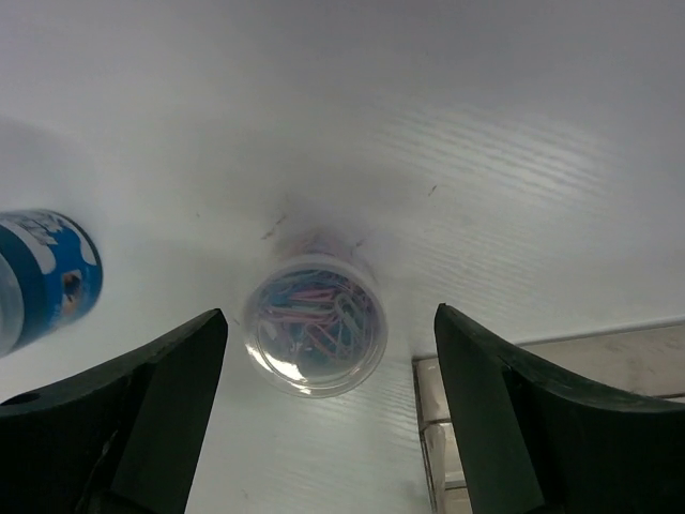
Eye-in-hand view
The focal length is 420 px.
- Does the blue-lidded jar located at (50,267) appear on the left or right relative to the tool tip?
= left
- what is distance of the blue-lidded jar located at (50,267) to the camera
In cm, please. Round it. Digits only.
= 18
